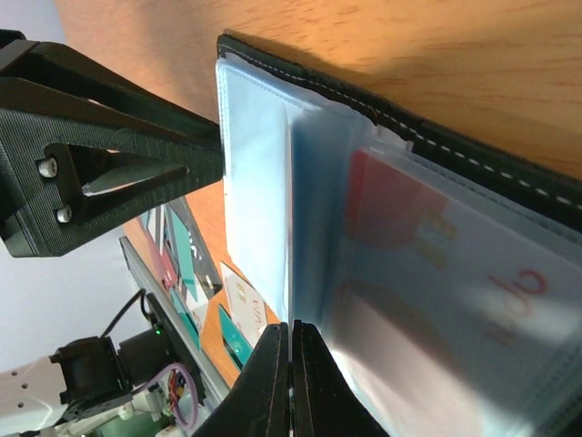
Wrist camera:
**Please report the distance between the lens and point (335,205). A rough figure will do.**
~10 cm

**Tell me how far it is between point (278,404) and point (386,330). A rough figure will do.**
~5 cm

**Find which of point (154,239) and point (386,330) lies farther from the camera.**
point (154,239)

**What is the depth value of point (105,320)? A rough figure will do.**
~77 cm

**Would you say point (278,404) is behind point (128,284), depth-wise, from the camera's view? (yes/no)**
no

**Taking depth into account, what's the distance between point (335,205) and point (128,284)? A rough figure will do.**
~78 cm

**Point (105,320) to point (154,239), how far? A rough figure will do.**
~50 cm

**Find the depth of point (417,196). A rough figure will do.**
~8 cm

